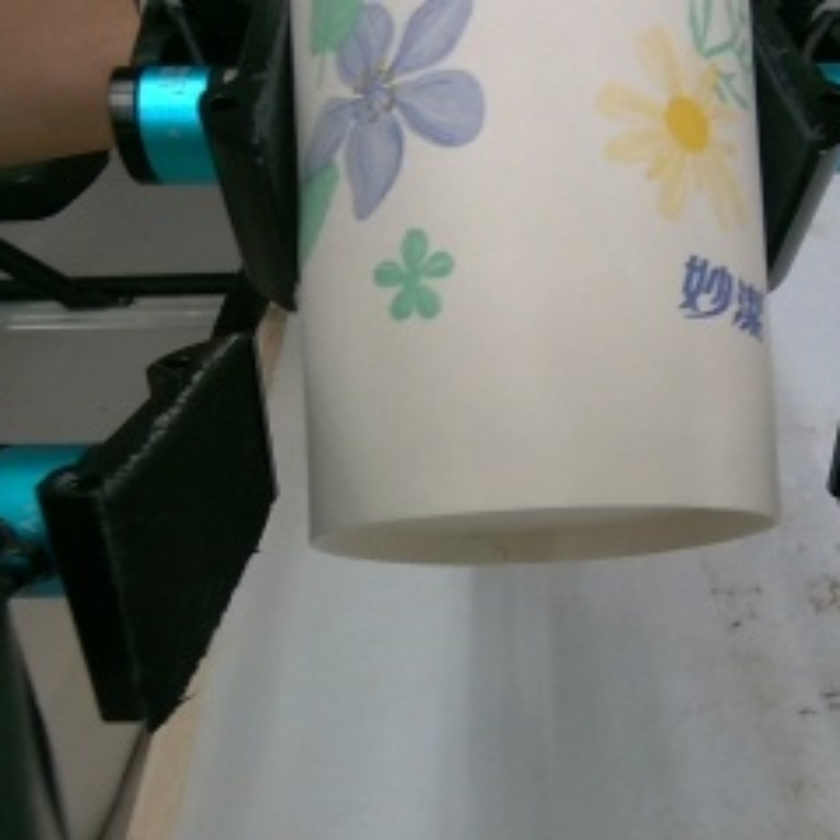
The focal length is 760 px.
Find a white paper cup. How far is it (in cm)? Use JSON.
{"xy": [533, 292], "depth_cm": 6.7}
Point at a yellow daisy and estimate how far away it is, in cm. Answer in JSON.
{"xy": [677, 138], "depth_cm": 7.0}
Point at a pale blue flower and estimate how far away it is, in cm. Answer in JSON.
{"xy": [428, 99], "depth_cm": 7.1}
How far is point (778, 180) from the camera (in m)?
0.106
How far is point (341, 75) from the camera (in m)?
0.077
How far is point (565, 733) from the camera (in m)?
0.189
